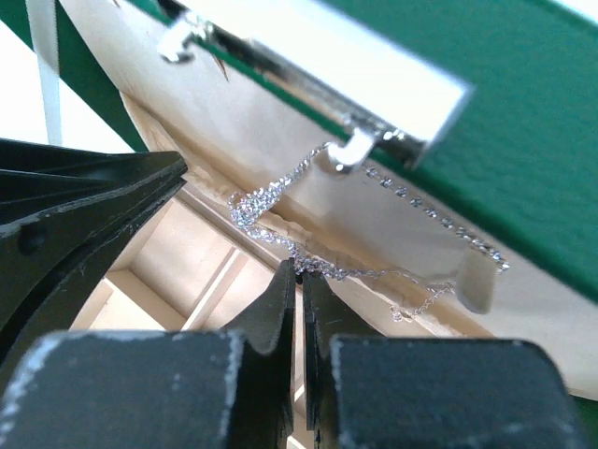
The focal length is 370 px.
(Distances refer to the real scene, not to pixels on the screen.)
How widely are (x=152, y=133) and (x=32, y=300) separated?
0.328 feet

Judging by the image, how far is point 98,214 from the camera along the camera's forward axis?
0.120 m

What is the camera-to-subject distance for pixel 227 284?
0.261m

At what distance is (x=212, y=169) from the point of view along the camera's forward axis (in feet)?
0.592

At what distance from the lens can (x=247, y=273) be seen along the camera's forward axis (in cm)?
26.0

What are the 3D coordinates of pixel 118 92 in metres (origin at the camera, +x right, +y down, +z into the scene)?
(-0.083, -0.056, 0.167)

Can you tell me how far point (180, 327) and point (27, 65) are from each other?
0.249 m

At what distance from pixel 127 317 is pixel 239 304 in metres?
0.086

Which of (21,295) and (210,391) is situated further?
(21,295)

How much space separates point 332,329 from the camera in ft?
0.261

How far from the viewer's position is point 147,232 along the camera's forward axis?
10.74 inches

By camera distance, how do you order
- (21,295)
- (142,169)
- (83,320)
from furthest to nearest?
(83,320)
(142,169)
(21,295)

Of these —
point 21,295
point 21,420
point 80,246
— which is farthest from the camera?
point 80,246

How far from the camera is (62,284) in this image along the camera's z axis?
0.105m

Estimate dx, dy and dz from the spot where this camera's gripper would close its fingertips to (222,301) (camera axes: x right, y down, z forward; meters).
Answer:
(-0.054, 0.046, 0.112)

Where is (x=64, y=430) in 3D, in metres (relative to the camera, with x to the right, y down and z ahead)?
(-0.019, 0.018, 0.029)

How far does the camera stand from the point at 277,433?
2.57 inches

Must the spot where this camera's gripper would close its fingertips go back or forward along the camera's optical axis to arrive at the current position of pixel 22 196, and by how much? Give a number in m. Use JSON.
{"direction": "back", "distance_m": 0.028}

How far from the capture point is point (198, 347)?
33mm

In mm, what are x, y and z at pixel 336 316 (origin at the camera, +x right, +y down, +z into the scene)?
(9, 25, 88)

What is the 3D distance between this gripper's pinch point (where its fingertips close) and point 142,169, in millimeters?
72

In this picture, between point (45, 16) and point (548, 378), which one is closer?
point (548, 378)

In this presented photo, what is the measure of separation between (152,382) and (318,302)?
0.069 metres

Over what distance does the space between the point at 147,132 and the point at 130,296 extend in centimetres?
13.0

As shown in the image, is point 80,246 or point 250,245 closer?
point 80,246

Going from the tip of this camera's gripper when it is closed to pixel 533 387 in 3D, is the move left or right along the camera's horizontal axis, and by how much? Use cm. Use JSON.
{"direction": "right", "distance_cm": 2.1}

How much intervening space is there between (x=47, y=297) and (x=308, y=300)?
7.1 centimetres
